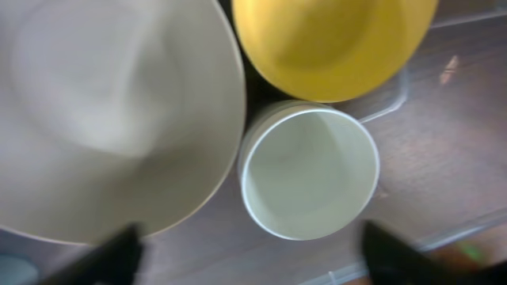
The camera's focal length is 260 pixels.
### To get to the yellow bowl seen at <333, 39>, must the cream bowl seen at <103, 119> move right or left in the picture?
right

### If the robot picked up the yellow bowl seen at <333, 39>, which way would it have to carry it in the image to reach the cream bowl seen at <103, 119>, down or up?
down

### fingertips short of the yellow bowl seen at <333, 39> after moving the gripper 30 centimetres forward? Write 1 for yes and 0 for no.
0

